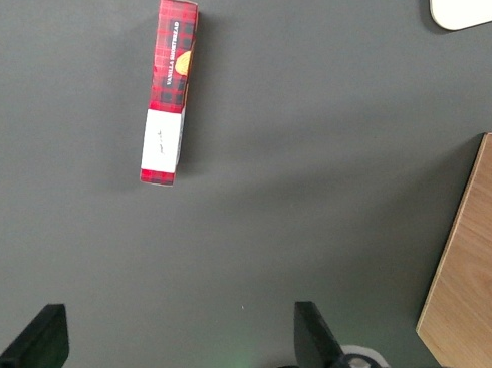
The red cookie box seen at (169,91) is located 12.7 inches from the end effector's fingertips.
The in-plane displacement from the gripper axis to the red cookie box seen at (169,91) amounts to 1.1 inches to the left and 4.2 inches up.
